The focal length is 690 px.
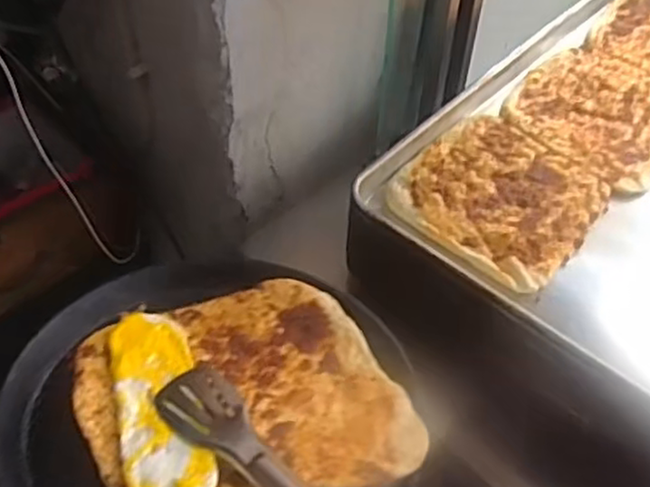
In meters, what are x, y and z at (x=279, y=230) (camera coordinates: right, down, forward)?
(-0.057, -0.016, 0.867)

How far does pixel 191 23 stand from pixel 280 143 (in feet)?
0.599

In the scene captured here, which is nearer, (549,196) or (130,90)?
(549,196)

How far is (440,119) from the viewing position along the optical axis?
0.748 m

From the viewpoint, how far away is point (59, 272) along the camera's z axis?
2.773 feet

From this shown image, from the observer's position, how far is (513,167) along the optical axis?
2.352 feet

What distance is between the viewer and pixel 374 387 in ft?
1.429

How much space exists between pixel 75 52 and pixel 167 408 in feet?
1.717

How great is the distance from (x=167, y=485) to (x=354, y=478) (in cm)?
10.3

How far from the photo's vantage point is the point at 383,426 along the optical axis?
0.414 metres

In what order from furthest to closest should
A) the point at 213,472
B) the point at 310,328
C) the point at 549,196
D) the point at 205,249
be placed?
1. the point at 205,249
2. the point at 549,196
3. the point at 310,328
4. the point at 213,472

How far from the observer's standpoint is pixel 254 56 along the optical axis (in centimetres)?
67.2

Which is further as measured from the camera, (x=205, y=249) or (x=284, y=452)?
(x=205, y=249)

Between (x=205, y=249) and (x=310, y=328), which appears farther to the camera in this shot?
(x=205, y=249)

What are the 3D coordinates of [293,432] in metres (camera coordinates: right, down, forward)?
(-0.019, 0.112, 0.407)

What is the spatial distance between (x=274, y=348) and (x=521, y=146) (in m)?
0.401

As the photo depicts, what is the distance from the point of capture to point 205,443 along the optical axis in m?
0.393

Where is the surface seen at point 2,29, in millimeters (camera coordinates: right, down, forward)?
(-392, -259, 846)

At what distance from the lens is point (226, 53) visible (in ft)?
2.120

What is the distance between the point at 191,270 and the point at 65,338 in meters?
0.169

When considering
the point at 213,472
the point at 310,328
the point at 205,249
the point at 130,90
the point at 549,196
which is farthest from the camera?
the point at 205,249

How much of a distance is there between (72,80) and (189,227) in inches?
8.64

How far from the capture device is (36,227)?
79.4cm
